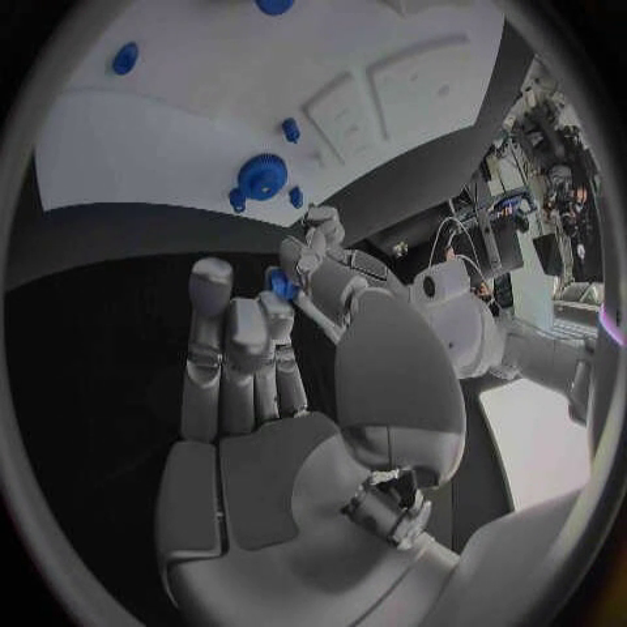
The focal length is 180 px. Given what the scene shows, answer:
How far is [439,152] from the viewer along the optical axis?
221mm

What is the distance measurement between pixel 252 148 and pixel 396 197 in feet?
1.313

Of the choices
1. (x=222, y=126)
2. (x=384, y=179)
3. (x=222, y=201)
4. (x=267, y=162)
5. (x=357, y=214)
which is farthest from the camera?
(x=357, y=214)

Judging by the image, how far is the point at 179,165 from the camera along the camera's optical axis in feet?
0.404

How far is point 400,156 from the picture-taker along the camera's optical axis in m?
0.232

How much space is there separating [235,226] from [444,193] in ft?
2.017

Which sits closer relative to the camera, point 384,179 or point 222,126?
point 222,126

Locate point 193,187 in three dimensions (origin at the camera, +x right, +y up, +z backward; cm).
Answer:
(-13.1, 11.6, -16.0)

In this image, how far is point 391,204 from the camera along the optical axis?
1.434ft

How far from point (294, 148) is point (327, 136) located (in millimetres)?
39

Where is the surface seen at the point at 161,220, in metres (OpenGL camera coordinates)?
(-0.199, 0.101, -0.178)

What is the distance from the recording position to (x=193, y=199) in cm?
17.6

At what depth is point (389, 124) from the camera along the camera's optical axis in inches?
6.08

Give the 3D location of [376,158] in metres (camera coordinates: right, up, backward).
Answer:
(0.104, 0.189, -0.220)

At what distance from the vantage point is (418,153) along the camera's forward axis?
0.742 feet

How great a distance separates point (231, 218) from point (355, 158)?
0.687ft

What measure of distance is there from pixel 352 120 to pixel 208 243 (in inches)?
11.62

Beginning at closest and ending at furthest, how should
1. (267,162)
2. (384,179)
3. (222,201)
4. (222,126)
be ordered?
(222,126)
(267,162)
(222,201)
(384,179)

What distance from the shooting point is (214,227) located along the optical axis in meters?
0.267

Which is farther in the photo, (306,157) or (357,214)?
(357,214)

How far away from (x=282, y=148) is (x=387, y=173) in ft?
0.734

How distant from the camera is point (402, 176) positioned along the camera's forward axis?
30.2cm

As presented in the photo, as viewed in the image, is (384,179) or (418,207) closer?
(384,179)
